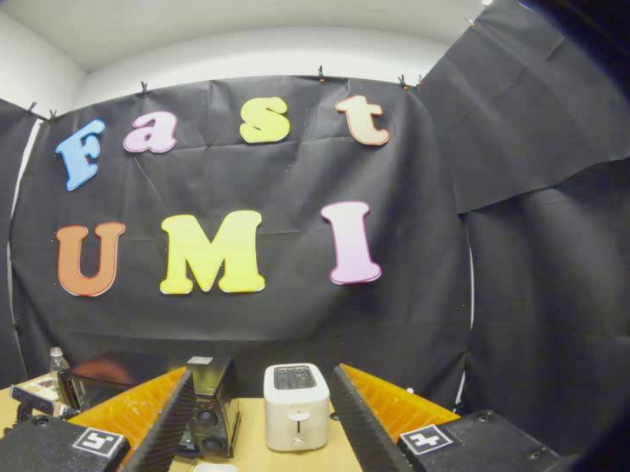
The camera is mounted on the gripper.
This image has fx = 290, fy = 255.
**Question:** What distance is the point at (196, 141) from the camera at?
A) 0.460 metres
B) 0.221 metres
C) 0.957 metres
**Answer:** C

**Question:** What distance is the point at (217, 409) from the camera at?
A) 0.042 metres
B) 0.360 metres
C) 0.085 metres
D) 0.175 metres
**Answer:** B

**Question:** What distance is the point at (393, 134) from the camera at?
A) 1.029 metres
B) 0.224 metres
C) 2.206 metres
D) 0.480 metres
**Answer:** A

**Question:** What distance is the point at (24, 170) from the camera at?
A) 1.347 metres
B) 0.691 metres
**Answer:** B

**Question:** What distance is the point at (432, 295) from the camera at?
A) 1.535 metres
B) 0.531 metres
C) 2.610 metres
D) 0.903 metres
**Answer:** D

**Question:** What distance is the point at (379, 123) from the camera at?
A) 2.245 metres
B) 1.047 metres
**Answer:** B

